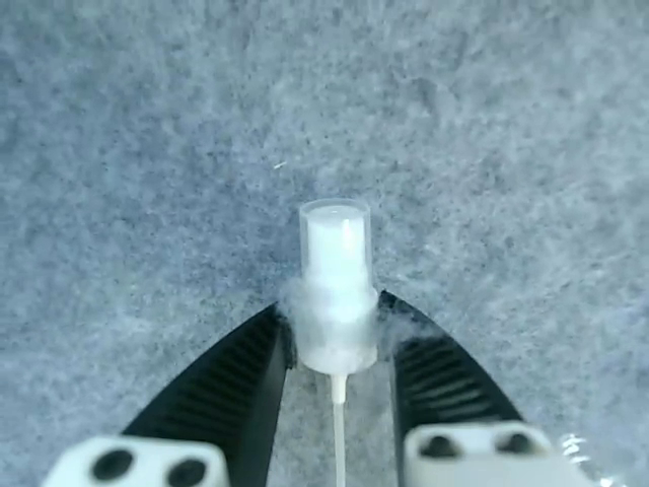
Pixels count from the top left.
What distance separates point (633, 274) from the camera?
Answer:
Roughly 112 mm.
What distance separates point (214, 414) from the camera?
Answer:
Roughly 89 mm.
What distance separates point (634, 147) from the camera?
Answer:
Roughly 98 mm.
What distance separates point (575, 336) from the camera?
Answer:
Roughly 122 mm.
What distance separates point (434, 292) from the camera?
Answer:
Roughly 117 mm.
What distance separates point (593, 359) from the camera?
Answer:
Roughly 125 mm.
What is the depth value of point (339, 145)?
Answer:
Roughly 100 mm.
